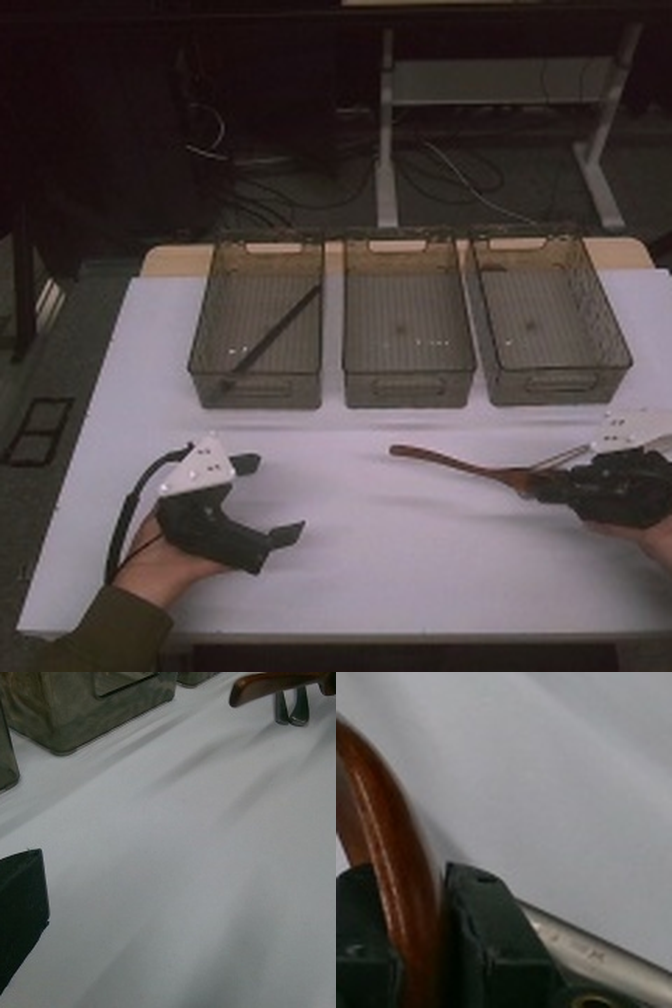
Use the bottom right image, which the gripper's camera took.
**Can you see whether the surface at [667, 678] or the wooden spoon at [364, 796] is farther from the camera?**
surface at [667, 678]

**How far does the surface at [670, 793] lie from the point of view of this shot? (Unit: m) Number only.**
0.180

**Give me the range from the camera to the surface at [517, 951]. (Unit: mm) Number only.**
75

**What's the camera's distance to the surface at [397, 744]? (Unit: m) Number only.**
0.184

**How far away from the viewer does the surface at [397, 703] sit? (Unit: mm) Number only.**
193

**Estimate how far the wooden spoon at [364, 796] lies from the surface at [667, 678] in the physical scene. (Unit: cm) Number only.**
14.3

